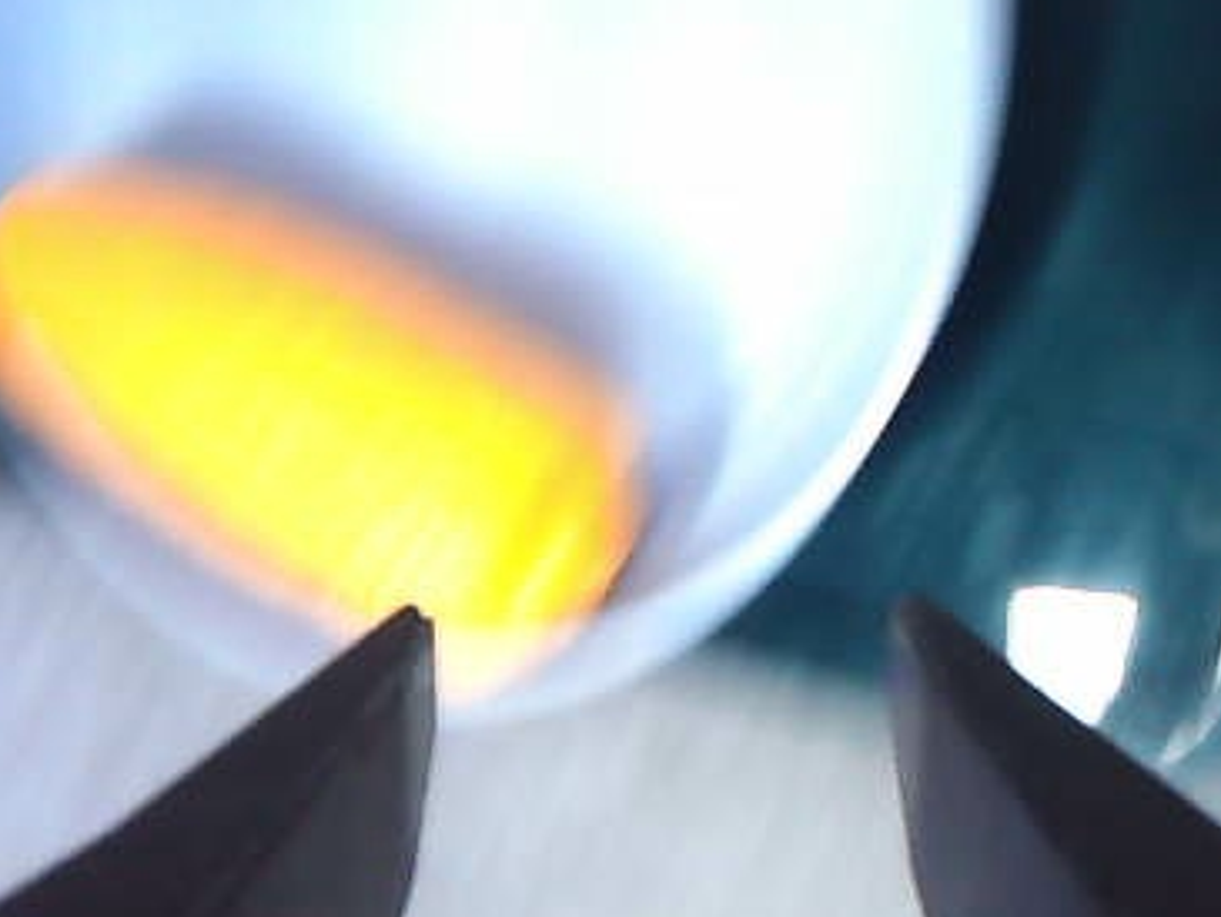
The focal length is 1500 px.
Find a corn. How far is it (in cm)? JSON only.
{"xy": [299, 406], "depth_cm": 22.0}
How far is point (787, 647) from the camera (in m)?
0.226
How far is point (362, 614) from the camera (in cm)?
21.7
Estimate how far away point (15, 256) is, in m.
0.251
